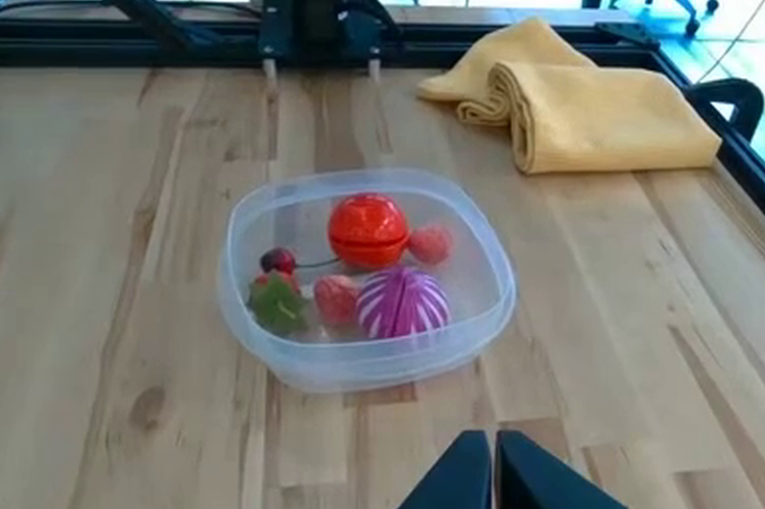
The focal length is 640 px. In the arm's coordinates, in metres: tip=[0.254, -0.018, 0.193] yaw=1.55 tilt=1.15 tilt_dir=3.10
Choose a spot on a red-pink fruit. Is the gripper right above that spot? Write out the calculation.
Red-pink fruit: at (335, 285)
Spot straight below the gripper: below the picture
Error right in the picture ≈ -0.065 m
Error up in the picture ≈ 0.248 m
Picture right, in the arm's axes = (cos(yaw), sin(yaw)) = (cos(1.55), sin(1.55)) = (0.021, 1.000)
Picture up, in the arm's axes = (-sin(yaw), cos(yaw)) = (-1.000, 0.021)
Move = error right * picture right + error up * picture up = -0.065 * (0.021, 1.000) + 0.248 * (-1.000, 0.021) = (-0.249, -0.060) m
New position = tip + move = (0.254, -0.018) + (-0.249, -0.060) = (0.005, -0.078) m
Distance to move = sqrt((-0.249)^2 + (-0.060)^2) = 0.256 m
Lined up (within 0.02 m)? 0.256 >= 0.02, so no
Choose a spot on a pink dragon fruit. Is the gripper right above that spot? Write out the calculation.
Pink dragon fruit: at (400, 307)
Spot straight below the gripper: below the picture
Error right in the picture ≈ -0.024 m
Error up in the picture ≈ 0.223 m
Picture right, in the arm's axes = (cos(yaw), sin(yaw)) = (cos(1.55), sin(1.55)) = (0.021, 1.000)
Picture up, in the arm's axes = (-sin(yaw), cos(yaw)) = (-1.000, 0.021)
Move = error right * picture right + error up * picture up = -0.024 * (0.021, 1.000) + 0.223 * (-1.000, 0.021) = (-0.224, -0.019) m
New position = tip + move = (0.254, -0.018) + (-0.224, -0.019) = (0.030, -0.037) m
Distance to move = sqrt((-0.224)^2 + (-0.019)^2) = 0.225 m
Lined up (within 0.02 m)? 0.225 >= 0.02, so no
